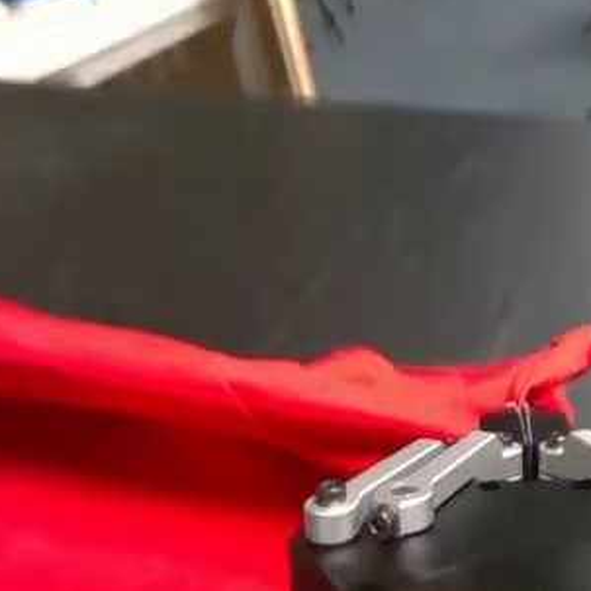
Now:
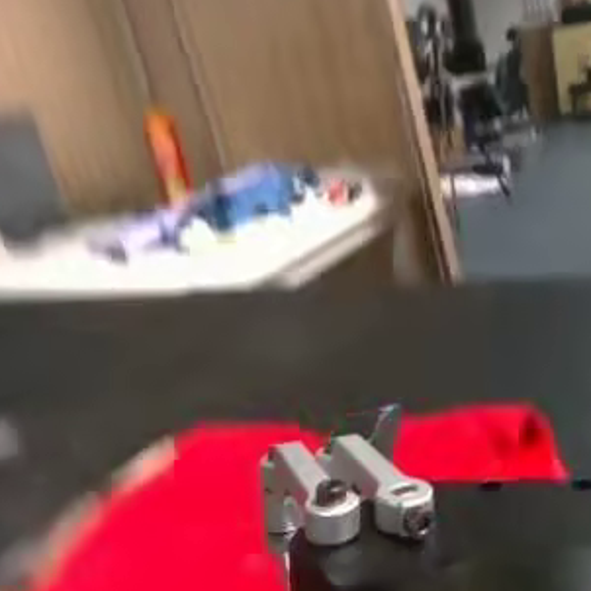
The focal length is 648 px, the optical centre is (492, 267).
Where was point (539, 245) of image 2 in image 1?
[430, 42]
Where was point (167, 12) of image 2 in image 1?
out of view
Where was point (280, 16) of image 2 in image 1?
out of view
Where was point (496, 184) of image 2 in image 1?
out of view
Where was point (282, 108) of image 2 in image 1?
out of view
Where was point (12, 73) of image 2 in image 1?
out of view
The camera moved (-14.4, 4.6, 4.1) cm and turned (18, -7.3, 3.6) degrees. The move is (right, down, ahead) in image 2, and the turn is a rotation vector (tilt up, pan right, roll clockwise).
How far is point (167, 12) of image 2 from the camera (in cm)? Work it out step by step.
Same point in image 1: out of view, so can't triangulate
Depth by eye ≈ 147.1 cm
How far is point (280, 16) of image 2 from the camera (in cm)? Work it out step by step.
Same point in image 1: out of view, so can't triangulate
Depth by eye ≈ 144.7 cm
